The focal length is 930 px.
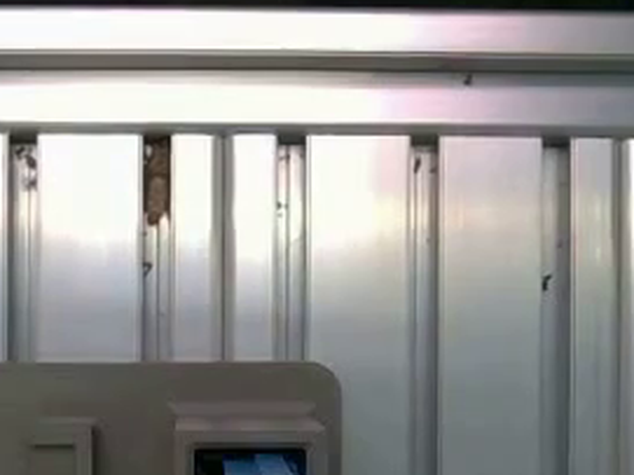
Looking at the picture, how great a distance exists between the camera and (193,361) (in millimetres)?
266

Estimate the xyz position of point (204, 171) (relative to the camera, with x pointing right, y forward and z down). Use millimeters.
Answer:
(-34, 278, -19)

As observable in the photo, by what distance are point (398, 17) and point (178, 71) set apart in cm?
6.7

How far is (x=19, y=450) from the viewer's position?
0.26 m

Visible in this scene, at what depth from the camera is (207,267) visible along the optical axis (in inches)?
10.86

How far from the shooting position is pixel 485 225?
28.7 centimetres

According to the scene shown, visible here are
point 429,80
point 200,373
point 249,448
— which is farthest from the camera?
point 429,80

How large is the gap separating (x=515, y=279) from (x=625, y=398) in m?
0.05

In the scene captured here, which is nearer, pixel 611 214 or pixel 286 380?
pixel 286 380

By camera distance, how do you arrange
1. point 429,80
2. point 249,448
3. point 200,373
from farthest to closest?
1. point 429,80
2. point 200,373
3. point 249,448

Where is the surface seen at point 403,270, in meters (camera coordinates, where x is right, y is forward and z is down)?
(0.025, 0.283, 0.010)

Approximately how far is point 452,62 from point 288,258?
0.251 ft

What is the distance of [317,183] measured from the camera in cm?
28.2

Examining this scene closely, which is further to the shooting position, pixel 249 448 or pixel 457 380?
pixel 457 380

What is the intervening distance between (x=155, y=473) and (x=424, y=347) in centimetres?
8.9

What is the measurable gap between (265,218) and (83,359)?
0.07 m

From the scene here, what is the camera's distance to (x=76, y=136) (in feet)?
0.90

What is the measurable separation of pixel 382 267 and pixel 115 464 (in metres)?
0.10

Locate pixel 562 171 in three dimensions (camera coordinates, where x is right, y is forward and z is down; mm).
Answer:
(74, 294, -19)

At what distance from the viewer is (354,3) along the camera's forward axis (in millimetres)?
1142

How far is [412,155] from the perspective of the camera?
289mm

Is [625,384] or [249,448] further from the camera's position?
[625,384]

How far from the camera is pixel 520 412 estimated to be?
0.28 metres
